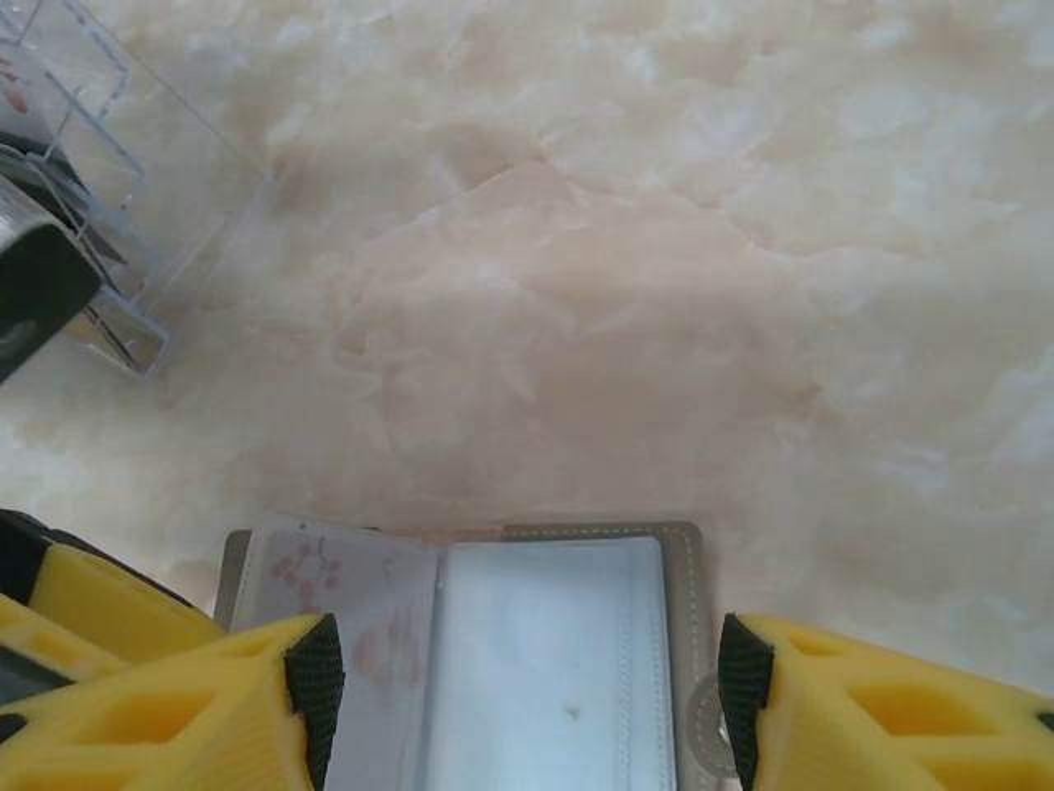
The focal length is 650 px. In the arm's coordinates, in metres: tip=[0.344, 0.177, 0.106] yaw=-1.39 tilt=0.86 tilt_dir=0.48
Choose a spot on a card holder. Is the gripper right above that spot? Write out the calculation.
Card holder: pixel (545, 659)
Where the gripper would land: (636, 646)
Gap right in the picture ≈ -0.025 m
Gap up in the picture ≈ -0.003 m
Picture right, in the arm's axes = (cos(yaw), sin(yaw)) = (cos(-1.39), sin(-1.39)) = (0.180, -0.984)
Picture up, in the arm's axes = (-sin(yaw), cos(yaw)) = (0.984, 0.180)
Move = gap right × picture right + gap up × picture up = -0.025 × (0.180, -0.984) + (-0.003) × (0.984, 0.180) = (-0.007, 0.024) m
Goal = tip + move = (0.344, 0.177) + (-0.007, 0.024) = (0.337, 0.201) m
Length of the move = √((-0.007)² + 0.024²) = 0.025 m
Lined up (within 0.02 m)? 0.025 ≥ 0.02, so no
